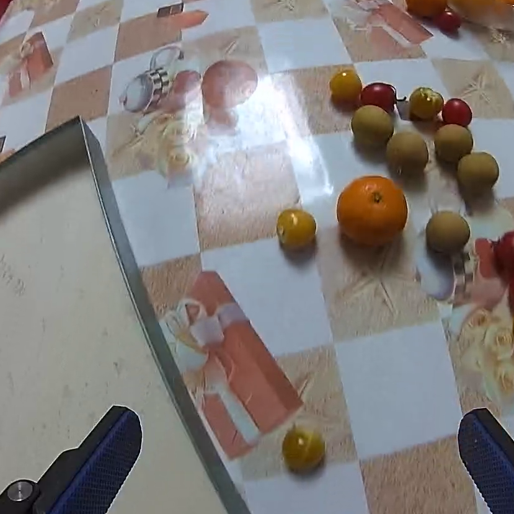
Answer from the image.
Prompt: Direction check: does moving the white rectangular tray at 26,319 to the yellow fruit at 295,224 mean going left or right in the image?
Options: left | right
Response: right

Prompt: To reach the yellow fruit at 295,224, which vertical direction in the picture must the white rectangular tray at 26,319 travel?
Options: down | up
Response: up

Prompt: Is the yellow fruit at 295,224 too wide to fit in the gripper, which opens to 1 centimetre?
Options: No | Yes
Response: Yes

